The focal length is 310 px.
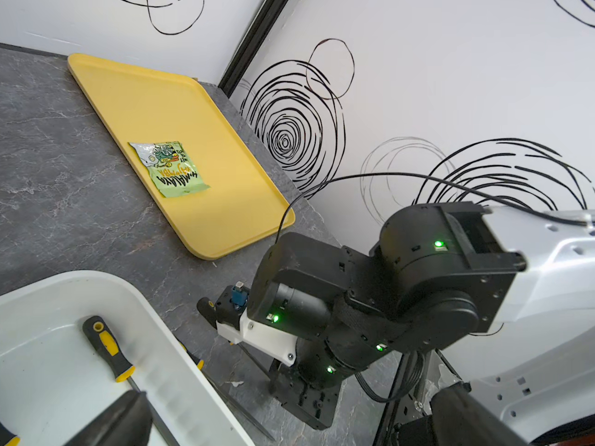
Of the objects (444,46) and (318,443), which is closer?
(318,443)

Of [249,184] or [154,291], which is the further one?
[249,184]

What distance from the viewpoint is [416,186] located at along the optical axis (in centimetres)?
66.8

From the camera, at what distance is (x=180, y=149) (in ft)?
1.629

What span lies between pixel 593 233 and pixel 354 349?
169 millimetres

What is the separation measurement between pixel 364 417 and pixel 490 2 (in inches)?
26.87

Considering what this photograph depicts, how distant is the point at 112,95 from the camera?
489 millimetres

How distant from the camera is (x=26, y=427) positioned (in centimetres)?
22.0

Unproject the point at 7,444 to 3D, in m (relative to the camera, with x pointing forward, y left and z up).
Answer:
(0.201, 0.196, -0.140)

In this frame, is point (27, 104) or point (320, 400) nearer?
point (320, 400)

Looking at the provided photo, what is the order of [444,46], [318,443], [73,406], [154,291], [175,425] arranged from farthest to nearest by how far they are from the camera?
[444,46] → [318,443] → [154,291] → [175,425] → [73,406]

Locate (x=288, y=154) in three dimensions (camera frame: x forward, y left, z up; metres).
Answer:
(0.798, 0.025, 0.166)

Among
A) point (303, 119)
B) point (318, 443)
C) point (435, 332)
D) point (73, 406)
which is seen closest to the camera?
point (435, 332)

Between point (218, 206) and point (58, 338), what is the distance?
0.916ft

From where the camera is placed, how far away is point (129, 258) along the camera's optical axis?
35.4 cm

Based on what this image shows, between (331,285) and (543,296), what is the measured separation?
0.438 feet

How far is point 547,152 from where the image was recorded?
0.555 m

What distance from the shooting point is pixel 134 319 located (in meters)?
0.272

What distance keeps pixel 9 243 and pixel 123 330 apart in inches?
5.25

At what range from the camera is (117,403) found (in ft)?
0.272

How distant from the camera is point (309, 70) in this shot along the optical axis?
2.400 ft

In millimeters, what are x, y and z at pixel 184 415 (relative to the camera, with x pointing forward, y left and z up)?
(277, 103, -165)

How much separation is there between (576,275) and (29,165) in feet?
1.652
